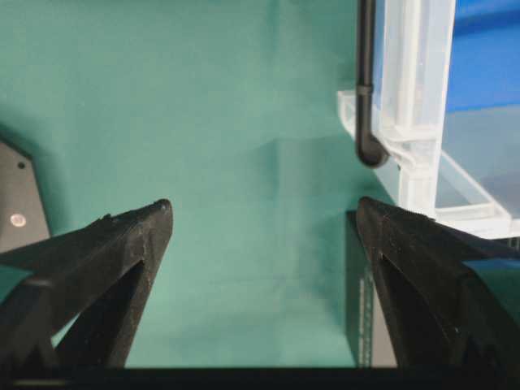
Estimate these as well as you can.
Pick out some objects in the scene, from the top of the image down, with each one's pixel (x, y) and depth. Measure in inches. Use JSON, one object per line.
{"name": "blue plastic object", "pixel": [485, 59], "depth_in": 14.8}
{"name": "black rod", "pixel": [370, 152], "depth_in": 12.0}
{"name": "clear plastic container", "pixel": [457, 168], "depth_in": 12.3}

